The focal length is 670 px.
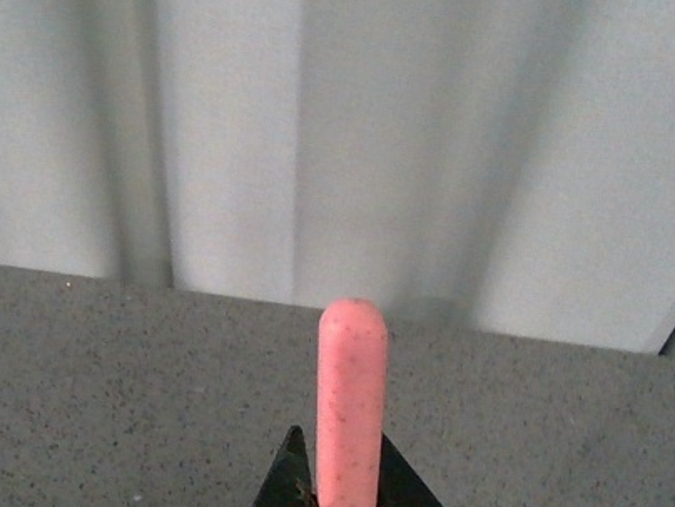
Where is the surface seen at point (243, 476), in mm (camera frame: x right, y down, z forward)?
(-46, 108, 315)

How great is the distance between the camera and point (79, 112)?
346 millimetres

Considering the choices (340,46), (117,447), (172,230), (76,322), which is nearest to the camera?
(340,46)

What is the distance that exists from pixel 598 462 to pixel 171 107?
0.286 m

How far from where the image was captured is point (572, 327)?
1.339ft

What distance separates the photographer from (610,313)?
0.397 m

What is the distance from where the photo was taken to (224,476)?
0.313 metres

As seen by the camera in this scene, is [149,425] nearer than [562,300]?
Yes

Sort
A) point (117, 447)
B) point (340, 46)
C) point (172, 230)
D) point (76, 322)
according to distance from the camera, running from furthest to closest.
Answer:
point (172, 230) > point (76, 322) > point (117, 447) > point (340, 46)

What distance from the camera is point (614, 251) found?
36.6 centimetres

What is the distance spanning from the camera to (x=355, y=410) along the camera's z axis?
8.0cm

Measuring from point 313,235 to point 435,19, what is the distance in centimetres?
12.6

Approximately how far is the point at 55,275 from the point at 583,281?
314 millimetres

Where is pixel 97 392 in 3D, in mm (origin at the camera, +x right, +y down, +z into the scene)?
(-128, 74, 342)

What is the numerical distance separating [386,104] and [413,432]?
0.166 meters

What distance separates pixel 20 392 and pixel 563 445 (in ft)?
0.942

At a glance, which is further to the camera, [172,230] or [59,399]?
[172,230]

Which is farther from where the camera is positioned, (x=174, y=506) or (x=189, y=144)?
(x=189, y=144)

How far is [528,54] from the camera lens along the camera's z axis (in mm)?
334

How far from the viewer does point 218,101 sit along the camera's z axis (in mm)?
319

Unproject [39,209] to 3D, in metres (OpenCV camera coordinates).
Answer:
(-0.175, -0.026, 0.376)

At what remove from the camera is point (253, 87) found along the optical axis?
30.7 cm

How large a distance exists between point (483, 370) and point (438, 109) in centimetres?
14.8
